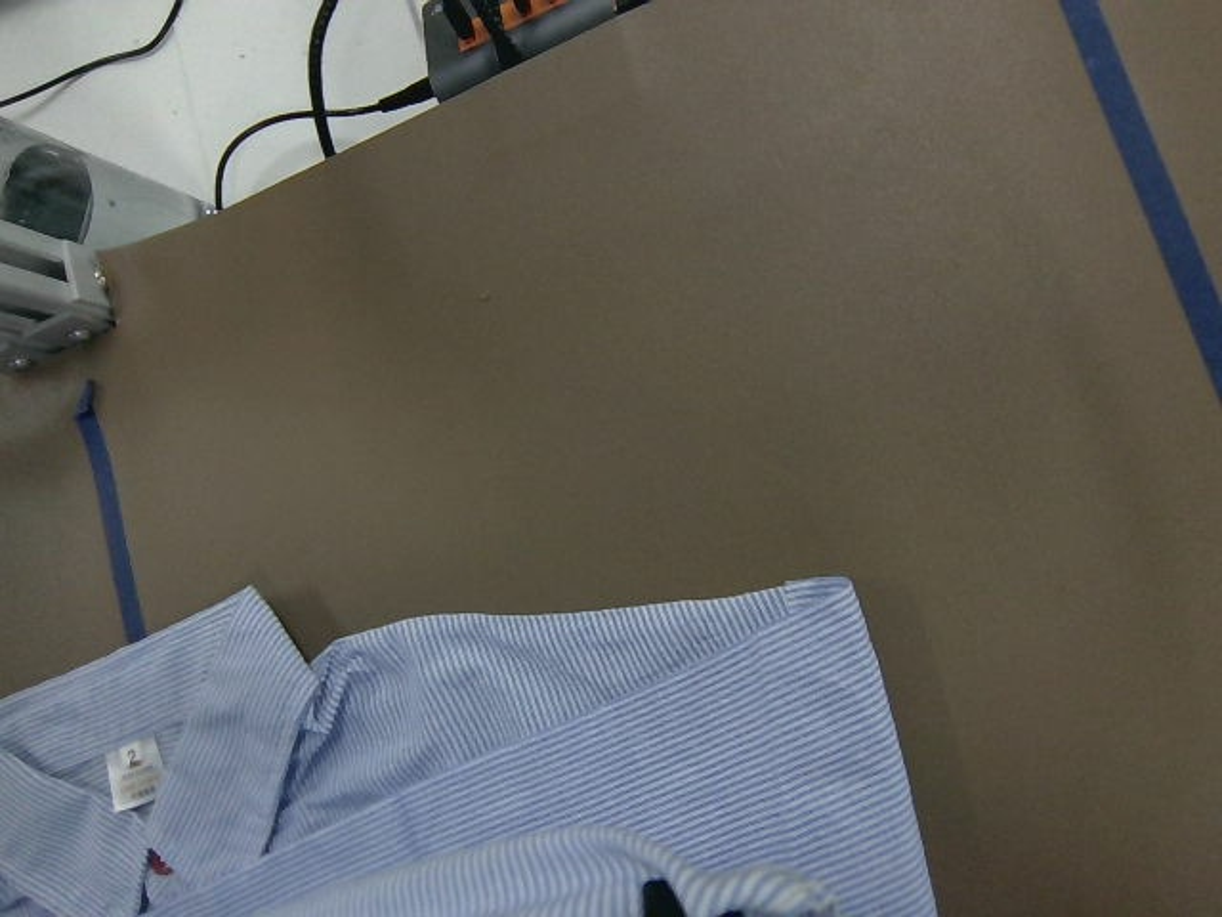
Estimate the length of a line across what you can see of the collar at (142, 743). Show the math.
Actual size ≈ 9.7 cm
Opposite edges: (105, 660), (205, 881)
Size in the image = √((205 − 105)² + (881 − 660)²) = 243 px
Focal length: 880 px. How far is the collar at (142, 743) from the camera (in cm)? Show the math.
Depth = focal length × actual size / size in the image = 880 × 9.7 / 243 = 35.1 cm
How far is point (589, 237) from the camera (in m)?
0.318
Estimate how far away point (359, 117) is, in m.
0.453
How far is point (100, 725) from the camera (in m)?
0.356
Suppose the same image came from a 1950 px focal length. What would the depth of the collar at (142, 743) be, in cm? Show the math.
Depth = focal length × actual size / size in the image = 1950 × 9.7 / 243 = 77.8 cm
